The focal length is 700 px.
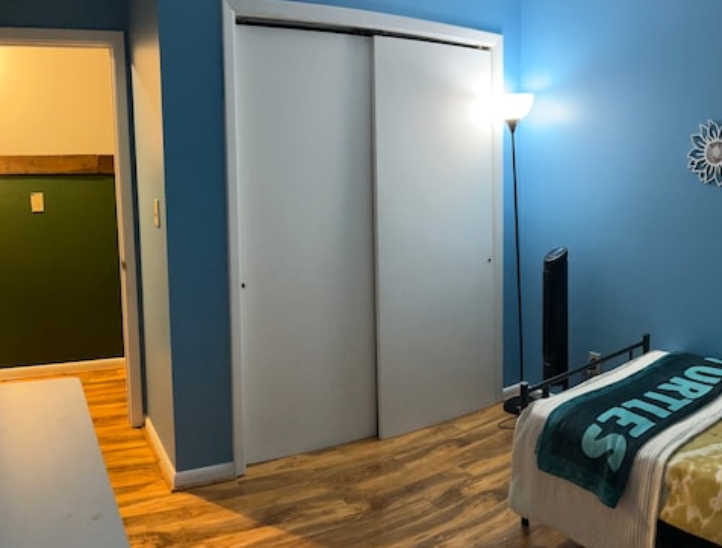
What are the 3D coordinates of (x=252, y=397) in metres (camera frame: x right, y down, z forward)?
(-0.52, 0.59, 3.36)

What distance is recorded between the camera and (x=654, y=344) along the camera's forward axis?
350 centimetres

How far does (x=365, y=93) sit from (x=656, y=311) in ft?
6.03

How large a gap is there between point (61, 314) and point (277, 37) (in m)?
2.95

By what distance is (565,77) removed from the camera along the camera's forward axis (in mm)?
3828

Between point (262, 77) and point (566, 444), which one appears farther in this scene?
point (262, 77)

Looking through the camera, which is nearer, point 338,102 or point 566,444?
point 566,444

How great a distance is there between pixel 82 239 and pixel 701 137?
4.11 metres

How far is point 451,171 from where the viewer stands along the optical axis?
3816 mm

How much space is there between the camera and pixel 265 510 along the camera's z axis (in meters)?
2.95

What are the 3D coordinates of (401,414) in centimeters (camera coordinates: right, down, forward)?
(22, 76, 374)

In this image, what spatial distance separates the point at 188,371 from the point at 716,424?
220cm

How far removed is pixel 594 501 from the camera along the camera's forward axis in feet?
7.79

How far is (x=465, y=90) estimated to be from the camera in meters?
3.84

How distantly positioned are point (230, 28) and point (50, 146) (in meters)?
2.61

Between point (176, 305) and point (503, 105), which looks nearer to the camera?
point (176, 305)

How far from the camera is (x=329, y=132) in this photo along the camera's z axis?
3450 mm

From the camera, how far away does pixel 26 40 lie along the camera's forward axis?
3657 millimetres

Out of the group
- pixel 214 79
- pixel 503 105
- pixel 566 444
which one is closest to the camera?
pixel 566 444

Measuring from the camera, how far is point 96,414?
14.2ft

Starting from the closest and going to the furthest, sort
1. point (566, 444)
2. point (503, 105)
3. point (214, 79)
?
point (566, 444)
point (214, 79)
point (503, 105)

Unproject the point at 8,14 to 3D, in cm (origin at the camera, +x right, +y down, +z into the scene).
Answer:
(-177, -130, 363)

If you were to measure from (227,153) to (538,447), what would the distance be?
1.81 meters
